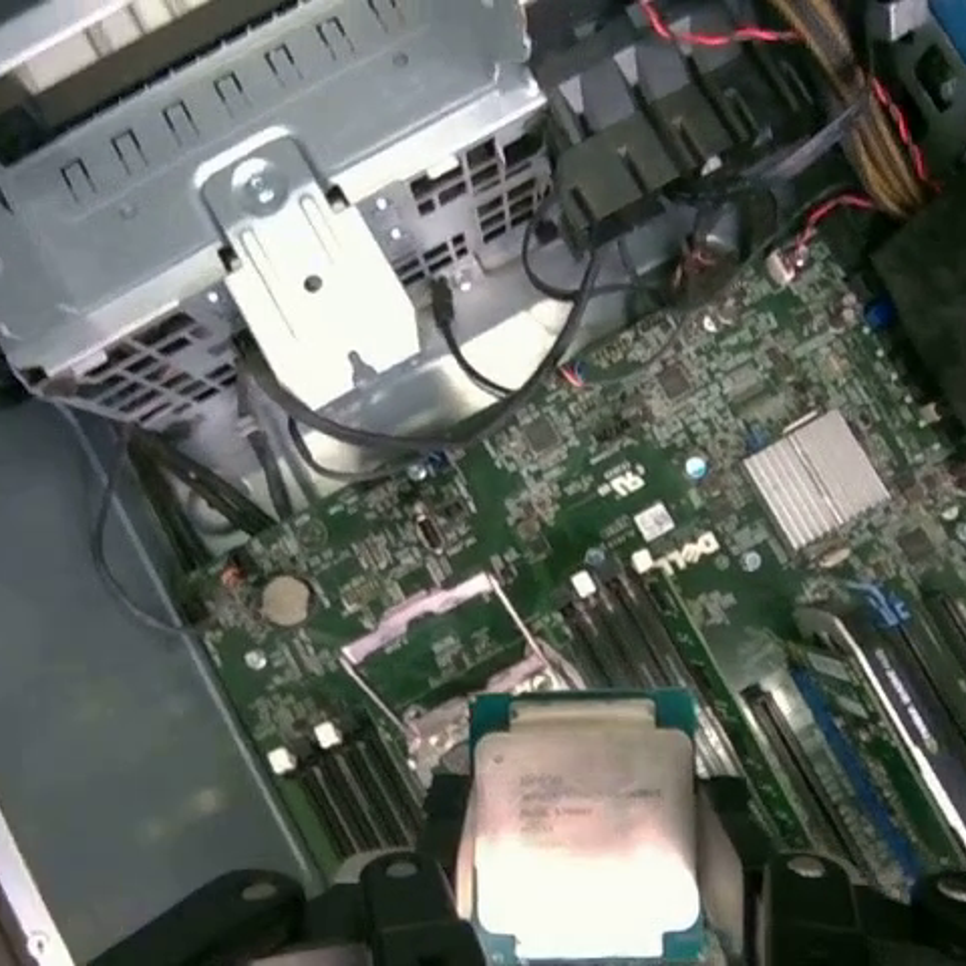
the finned silver heatsink at pixel (816, 481) aperture needed (centimetres)	4.4
